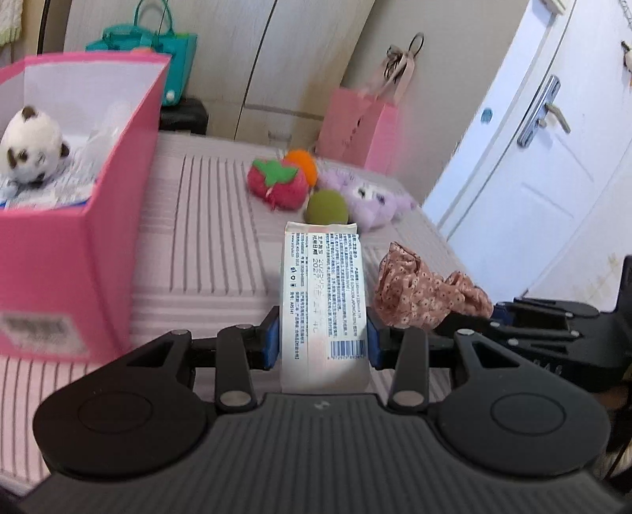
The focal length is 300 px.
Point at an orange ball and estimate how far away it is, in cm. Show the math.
Position in the image: (299, 157)
Edge pixels: (289, 151), (317, 176)
Apparent size = √((317 - 289)² + (176 - 151)²) = 38 px
True size ≈ 4.5 cm
Distance = focal length · true size / apparent size = 300 · 4.5 / 38 = 35.5 cm
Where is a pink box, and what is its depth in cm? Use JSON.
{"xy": [66, 270], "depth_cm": 7.1}
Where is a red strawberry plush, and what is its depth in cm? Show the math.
Position in the image: (281, 186)
Edge pixels: (247, 174), (306, 195)
Apparent size = √((306 - 247)² + (195 - 174)²) = 63 px
True size ≈ 6.4 cm
Distance = focal length · true size / apparent size = 300 · 6.4 / 63 = 30.5 cm
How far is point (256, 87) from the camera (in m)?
0.925
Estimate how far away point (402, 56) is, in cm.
67.5
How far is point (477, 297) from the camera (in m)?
0.198
